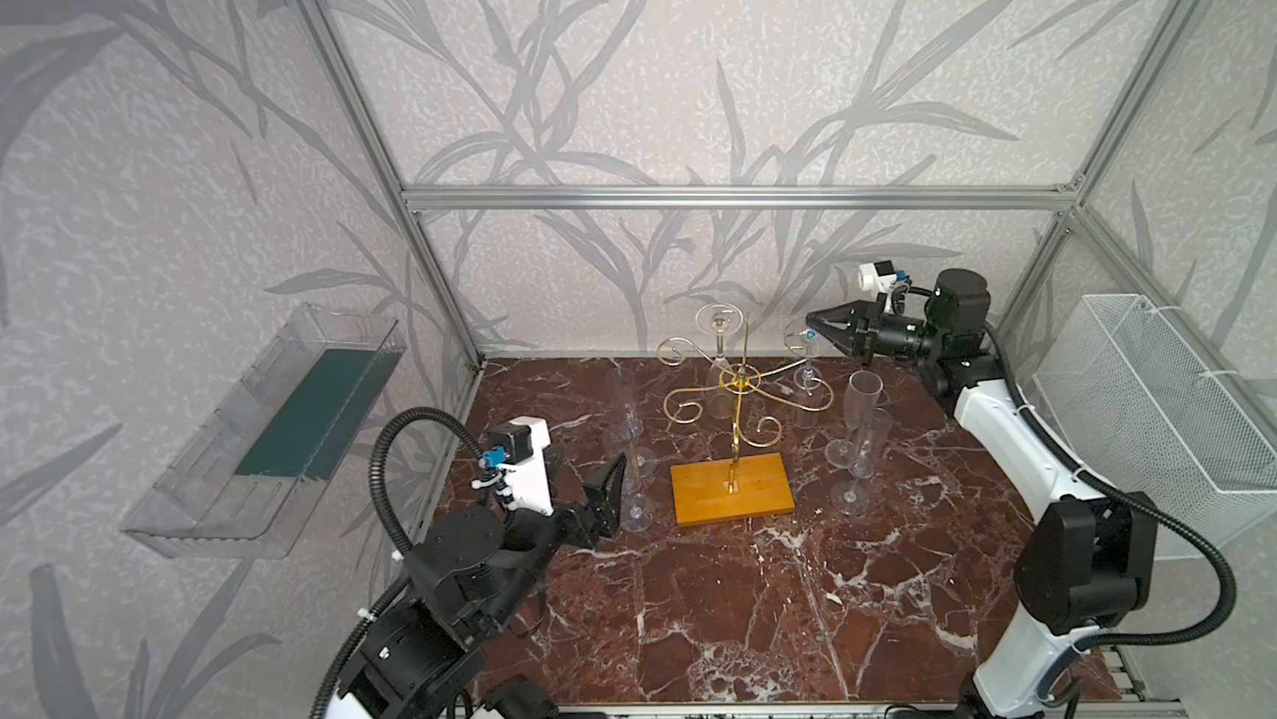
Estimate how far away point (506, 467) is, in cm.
48.8
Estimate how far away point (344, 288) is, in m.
0.854
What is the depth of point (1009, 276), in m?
1.132
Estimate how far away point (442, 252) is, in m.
1.061
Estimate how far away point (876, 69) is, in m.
0.833
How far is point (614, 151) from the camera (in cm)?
92.8
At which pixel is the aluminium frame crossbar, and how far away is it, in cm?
(1024, 196), 96.0 cm
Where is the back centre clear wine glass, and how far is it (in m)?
(718, 320), 0.812 m
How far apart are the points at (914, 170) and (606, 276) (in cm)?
61.5
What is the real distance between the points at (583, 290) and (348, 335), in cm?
43.7
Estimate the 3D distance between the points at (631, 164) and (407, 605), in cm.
76.6
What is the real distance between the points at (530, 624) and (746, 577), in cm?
35.4
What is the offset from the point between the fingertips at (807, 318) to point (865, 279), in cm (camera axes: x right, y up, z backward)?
8.0, 5.4, 0.8
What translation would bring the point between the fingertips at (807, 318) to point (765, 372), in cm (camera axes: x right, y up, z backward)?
-6.1, -7.7, -0.1
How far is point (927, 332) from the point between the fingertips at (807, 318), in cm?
16.1
